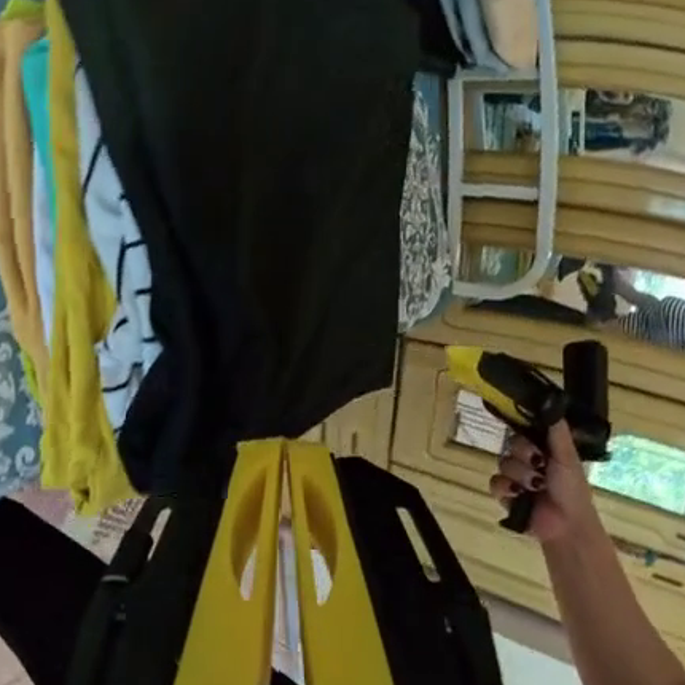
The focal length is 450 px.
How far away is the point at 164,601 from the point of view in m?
0.065

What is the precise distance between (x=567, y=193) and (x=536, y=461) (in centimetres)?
67.0

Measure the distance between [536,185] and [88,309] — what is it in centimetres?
83.1

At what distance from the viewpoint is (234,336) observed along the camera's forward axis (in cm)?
22.1

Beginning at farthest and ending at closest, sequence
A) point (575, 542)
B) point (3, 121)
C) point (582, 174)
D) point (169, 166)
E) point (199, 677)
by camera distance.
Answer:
point (582, 174), point (575, 542), point (3, 121), point (169, 166), point (199, 677)

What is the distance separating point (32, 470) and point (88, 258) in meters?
0.224

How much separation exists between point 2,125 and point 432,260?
2.228 feet

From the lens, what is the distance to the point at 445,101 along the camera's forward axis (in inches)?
33.37

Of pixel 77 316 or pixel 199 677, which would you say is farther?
pixel 77 316

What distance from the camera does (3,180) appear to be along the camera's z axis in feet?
0.827

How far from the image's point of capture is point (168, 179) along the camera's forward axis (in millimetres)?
193

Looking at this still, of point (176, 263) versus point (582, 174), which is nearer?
point (176, 263)

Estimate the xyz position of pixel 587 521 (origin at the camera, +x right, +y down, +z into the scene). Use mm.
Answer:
(212, 137, 329)

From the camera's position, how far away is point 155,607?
0.206ft

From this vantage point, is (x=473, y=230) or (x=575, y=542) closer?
(x=575, y=542)

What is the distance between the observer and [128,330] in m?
0.204

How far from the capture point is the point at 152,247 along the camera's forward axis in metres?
0.195

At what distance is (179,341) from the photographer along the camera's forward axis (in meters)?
0.204

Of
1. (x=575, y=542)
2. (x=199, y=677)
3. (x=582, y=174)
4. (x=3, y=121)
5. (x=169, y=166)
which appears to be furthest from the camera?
(x=582, y=174)

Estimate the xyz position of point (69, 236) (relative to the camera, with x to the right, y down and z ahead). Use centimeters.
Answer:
(-13.2, -6.0, 19.8)

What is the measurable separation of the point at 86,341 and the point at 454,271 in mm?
778

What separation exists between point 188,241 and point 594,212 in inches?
33.02

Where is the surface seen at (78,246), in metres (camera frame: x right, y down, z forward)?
(-0.128, -0.055, 0.200)
